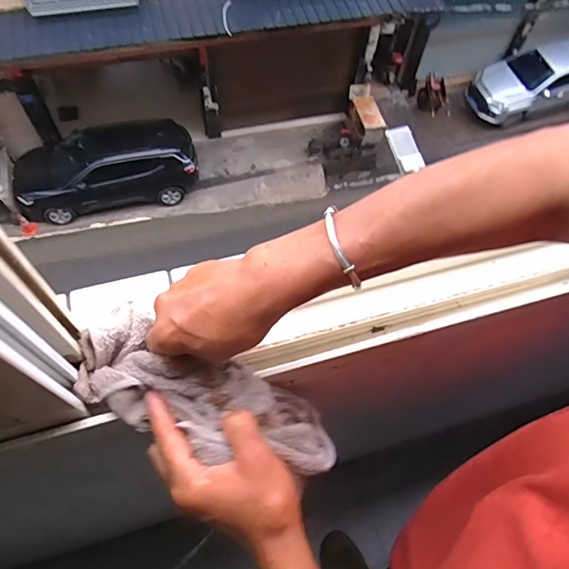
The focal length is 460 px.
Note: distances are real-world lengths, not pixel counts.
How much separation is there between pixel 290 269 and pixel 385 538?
1.107 m

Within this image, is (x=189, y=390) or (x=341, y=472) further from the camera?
(x=341, y=472)

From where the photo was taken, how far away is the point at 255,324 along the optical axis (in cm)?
32.1

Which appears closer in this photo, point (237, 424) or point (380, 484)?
point (237, 424)

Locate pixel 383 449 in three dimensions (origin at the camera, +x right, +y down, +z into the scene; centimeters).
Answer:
(25.9, 42.9, 118.9)

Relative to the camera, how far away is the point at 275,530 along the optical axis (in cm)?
31.9

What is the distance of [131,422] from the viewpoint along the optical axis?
0.366 m

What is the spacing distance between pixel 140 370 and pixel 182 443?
70 millimetres

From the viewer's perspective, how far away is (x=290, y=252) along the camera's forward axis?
31.1cm

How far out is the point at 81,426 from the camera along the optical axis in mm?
370

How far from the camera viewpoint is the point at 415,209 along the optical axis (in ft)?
0.943

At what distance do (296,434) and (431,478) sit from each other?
0.939 m

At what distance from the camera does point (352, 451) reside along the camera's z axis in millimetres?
1185

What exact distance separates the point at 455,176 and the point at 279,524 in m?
0.262

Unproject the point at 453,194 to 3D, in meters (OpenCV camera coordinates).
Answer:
(0.104, -0.055, 0.280)

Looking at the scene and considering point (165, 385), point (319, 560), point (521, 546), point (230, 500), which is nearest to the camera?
point (521, 546)

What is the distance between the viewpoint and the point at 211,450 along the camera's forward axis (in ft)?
1.116

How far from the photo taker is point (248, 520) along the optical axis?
31.9 cm

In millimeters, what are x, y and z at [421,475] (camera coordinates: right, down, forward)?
(354, 491, 1177)

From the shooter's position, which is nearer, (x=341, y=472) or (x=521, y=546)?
(x=521, y=546)

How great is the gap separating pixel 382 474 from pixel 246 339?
101.6 centimetres

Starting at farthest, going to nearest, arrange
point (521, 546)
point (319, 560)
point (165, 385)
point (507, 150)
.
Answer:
point (319, 560), point (165, 385), point (507, 150), point (521, 546)

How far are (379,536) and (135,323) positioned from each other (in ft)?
3.427
